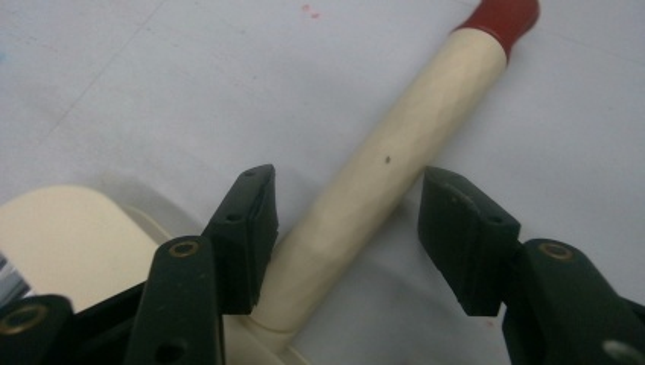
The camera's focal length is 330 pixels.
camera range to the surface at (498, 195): 11.6cm
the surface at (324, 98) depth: 13.0cm
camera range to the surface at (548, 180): 11.7cm
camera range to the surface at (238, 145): 12.5cm
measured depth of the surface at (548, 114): 12.5cm
